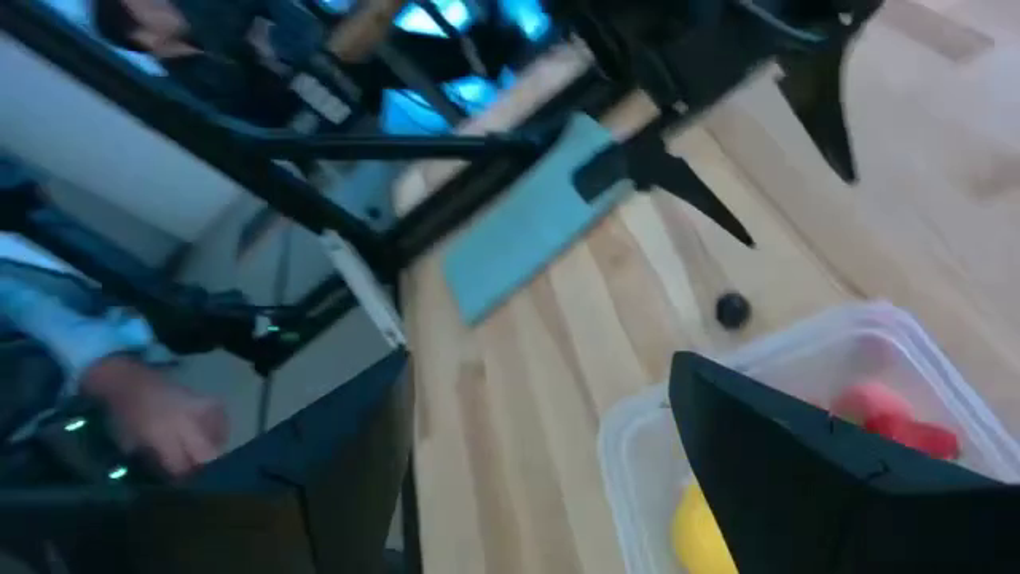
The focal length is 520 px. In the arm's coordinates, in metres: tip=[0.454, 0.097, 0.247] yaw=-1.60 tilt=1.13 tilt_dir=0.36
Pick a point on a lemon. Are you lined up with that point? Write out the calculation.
Lemon: pixel (698, 544)
Spot straight below the gripper: (831, 548)
Offset right in the image ≈ -0.053 m
Offset up in the image ≈ 0.001 m
Image right, in the arm's axes = (cos(yaw), sin(yaw)) = (cos(-1.60), sin(-1.60)) = (-0.029, -1.000)
Image up, in the arm's axes = (-sin(yaw), cos(yaw)) = (1.000, -0.029)
Move = offset right × image right + offset up × image up = -0.053 × (-0.029, -1.000) + 0.001 × (1.000, -0.029) = (0.003, 0.053) m
New position = tip + move = (0.454, 0.097) + (0.003, 0.053) = (0.457, 0.150) m
Length of the move = √(0.003² + 0.053²) = 0.053 m
Lined up (within 0.02 m)? 0.053 ≥ 0.02, so no
